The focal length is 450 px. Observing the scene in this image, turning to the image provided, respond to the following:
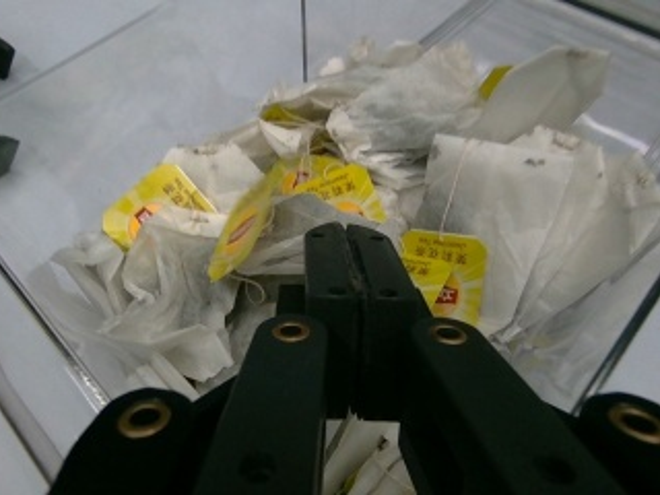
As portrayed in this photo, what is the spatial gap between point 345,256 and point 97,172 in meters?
0.188

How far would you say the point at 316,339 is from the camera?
0.071 metres

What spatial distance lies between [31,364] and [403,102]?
17.6 centimetres

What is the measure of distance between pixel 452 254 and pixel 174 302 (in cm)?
8.3

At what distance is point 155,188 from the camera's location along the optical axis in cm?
14.4

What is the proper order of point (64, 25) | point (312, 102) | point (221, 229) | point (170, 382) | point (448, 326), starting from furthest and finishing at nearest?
1. point (64, 25)
2. point (312, 102)
3. point (221, 229)
4. point (170, 382)
5. point (448, 326)

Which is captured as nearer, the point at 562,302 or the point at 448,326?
the point at 448,326

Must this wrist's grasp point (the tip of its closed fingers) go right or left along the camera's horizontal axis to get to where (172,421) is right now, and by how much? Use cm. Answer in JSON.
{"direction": "left", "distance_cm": 2.3}

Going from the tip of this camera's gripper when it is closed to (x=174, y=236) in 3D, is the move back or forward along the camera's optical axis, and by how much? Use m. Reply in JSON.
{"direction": "forward", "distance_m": 0.021}

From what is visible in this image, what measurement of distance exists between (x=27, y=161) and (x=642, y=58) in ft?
1.169

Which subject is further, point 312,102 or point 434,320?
point 312,102

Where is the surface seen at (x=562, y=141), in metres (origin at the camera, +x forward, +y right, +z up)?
(0.136, 0.069, 0.032)

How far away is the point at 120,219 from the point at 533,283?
129mm

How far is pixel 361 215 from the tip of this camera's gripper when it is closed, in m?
0.042

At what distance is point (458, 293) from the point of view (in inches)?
5.45

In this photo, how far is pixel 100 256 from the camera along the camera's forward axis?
13.1cm

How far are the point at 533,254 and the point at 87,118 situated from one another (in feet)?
0.801

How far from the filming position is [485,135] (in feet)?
0.461

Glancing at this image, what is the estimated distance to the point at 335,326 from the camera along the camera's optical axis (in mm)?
81

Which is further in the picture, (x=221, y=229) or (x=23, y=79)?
(x=23, y=79)

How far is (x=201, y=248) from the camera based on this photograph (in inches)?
5.30

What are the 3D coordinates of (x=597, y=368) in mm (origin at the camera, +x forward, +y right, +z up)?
(178, 103, -47)

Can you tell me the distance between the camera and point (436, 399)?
64 mm

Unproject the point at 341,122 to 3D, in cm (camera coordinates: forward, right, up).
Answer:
(15.8, 0.4, 4.4)

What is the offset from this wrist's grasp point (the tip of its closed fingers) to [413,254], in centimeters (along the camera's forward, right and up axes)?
(3.3, 2.4, 0.6)

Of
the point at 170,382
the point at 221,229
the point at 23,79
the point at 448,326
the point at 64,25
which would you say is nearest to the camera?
the point at 448,326

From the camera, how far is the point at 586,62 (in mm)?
133
